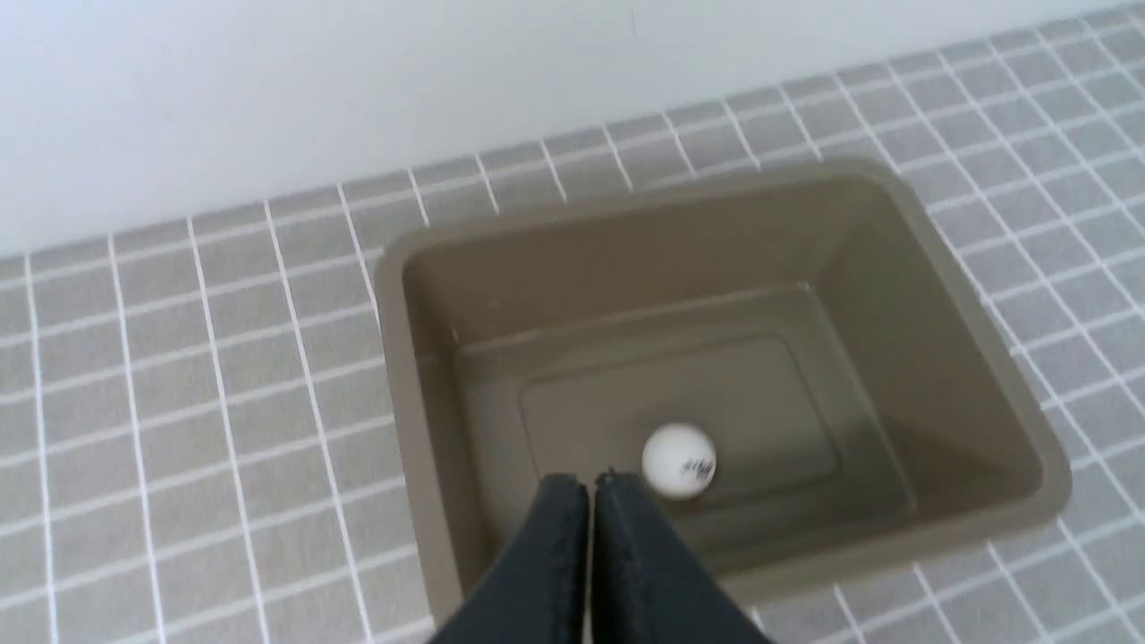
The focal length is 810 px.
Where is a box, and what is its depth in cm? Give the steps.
Pixel: (992, 357)
Opposite edges: (399, 446), (1003, 346)
Span in pixels = √((1003 − 399)² + (446 − 346)²) = 612 px
True span ≈ 31.5 cm
Depth = focal length × true span / span in pixels = 810 × 31.5 / 612 = 41.7 cm
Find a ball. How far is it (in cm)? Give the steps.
Pixel: (678, 461)
Opposite edges: (679, 423), (679, 500)
Span in pixels = 500 − 423 = 77 px
True span ≈ 4.3 cm
Depth = focal length × true span / span in pixels = 810 × 4.3 / 77 = 45.2 cm
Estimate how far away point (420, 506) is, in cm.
34.6
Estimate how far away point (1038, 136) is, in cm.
67.1
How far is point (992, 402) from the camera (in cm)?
42.1
